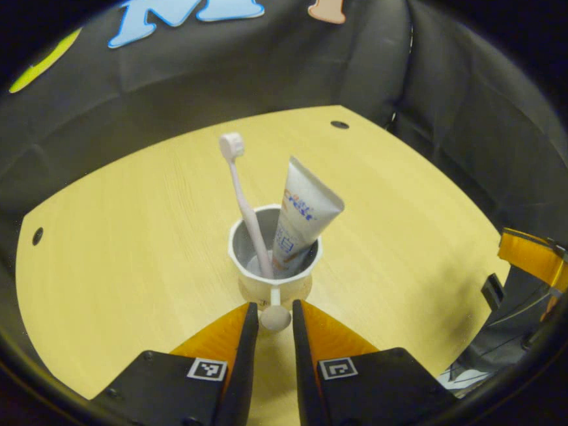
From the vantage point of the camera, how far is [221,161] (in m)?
0.41

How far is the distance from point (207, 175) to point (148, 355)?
1.246ft

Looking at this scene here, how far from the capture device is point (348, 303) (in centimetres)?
24.7

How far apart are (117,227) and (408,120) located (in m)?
0.85

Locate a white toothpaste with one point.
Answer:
(303,215)

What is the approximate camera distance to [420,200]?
38.0 cm

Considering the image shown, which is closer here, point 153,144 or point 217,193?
point 217,193

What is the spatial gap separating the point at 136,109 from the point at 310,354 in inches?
24.43

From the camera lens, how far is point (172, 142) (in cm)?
47.0

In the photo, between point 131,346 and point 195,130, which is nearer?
point 131,346

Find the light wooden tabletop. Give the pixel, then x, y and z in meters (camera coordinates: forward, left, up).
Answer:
(124, 241), at (0.278, 0.272, -0.054)

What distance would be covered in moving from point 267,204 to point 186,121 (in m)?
0.39

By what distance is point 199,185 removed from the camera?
36.7 cm

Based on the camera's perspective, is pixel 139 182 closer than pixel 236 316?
No

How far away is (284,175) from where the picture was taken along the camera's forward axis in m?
0.39

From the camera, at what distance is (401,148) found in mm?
504

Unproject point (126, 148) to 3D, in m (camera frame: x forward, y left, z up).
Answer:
(0.440, 0.441, 0.217)

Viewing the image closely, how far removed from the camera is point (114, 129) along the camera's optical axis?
0.38 metres

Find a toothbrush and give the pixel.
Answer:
[243,198]

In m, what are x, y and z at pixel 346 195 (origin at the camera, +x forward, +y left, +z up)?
(0.370, -0.115, 0.036)

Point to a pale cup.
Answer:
[257, 286]
